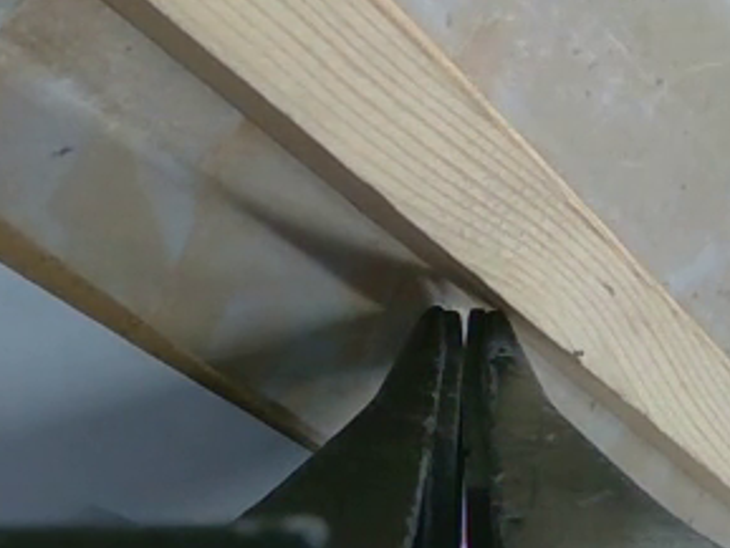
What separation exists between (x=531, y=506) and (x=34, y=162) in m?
0.059

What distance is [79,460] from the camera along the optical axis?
0.402 feet

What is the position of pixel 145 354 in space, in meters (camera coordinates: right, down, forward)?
(-0.024, 0.009, 0.123)

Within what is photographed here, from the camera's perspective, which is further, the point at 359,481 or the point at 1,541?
the point at 359,481

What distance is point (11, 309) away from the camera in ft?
0.369

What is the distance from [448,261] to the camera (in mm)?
132

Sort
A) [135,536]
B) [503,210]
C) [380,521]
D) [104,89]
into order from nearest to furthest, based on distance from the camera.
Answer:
[135,536] < [380,521] < [104,89] < [503,210]

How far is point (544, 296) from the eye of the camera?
14.0cm

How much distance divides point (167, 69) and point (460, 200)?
3.6 centimetres

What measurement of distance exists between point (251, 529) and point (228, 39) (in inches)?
2.96

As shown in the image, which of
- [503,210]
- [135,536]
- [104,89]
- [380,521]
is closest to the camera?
[135,536]

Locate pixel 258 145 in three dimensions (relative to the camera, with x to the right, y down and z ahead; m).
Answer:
(-0.012, -0.015, 0.124)

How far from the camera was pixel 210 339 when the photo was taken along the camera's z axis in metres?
0.131

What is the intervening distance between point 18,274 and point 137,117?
20 mm

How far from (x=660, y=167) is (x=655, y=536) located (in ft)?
0.340

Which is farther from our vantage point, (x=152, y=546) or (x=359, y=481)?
(x=359, y=481)

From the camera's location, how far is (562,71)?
14.9 centimetres

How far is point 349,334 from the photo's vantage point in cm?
14.3

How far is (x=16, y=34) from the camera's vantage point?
104 millimetres

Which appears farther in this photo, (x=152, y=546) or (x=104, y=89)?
(x=104, y=89)

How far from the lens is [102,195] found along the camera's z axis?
4.55 inches

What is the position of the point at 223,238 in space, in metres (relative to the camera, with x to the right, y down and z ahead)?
(-0.016, -0.004, 0.126)
